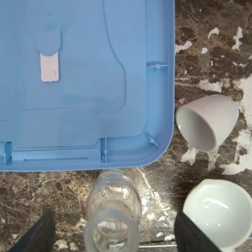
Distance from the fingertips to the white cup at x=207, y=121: 10 cm.
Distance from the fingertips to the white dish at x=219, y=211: 12 cm.
